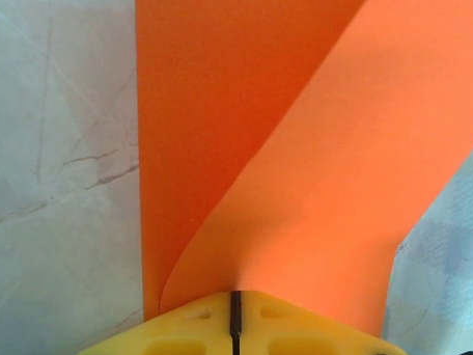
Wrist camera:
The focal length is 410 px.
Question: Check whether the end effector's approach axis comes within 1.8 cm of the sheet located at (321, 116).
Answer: no

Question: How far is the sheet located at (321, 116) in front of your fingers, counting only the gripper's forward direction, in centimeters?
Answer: 1.8 cm

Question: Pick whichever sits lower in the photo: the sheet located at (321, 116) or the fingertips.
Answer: the fingertips

